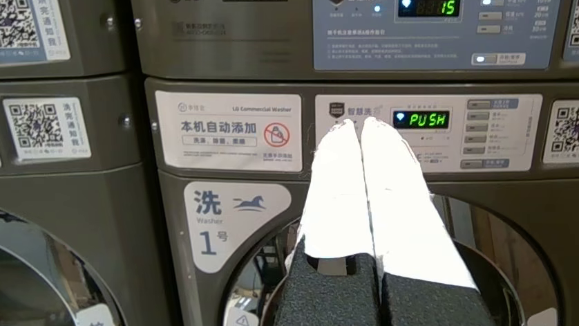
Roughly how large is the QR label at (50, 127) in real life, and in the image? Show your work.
Actual size ≈ 9.7 cm
Edge pixels: (10, 129), (84, 127)
Size in the image = √((84 − 10)² + (129 − 127)²) = 74 px
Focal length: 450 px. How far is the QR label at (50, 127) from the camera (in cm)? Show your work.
Distance = focal length × actual size / size in the image = 450 × 9.7 / 74 = 59.0 cm
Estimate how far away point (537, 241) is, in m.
0.648
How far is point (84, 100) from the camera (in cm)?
59.0
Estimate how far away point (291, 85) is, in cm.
55.1
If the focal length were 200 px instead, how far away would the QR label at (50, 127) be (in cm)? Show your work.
Distance = focal length × actual size / size in the image = 200 × 9.7 / 74 = 26.2 cm
